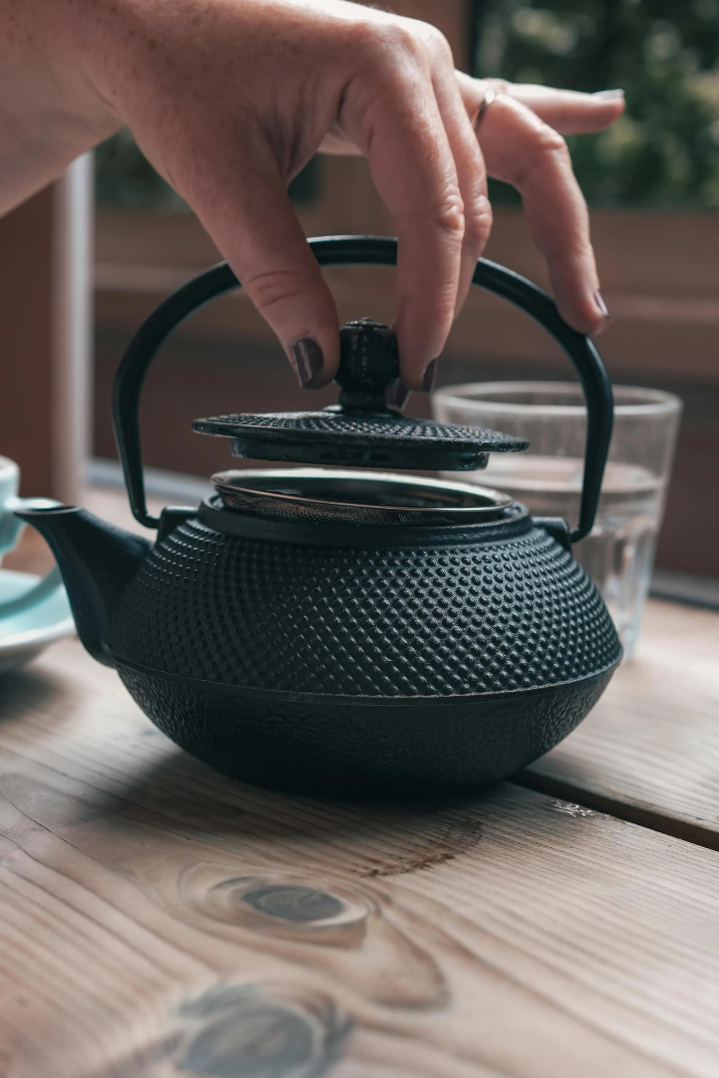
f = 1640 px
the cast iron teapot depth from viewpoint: 42.4 centimetres
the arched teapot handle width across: 14.7 centimetres
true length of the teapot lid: 8.7 centimetres
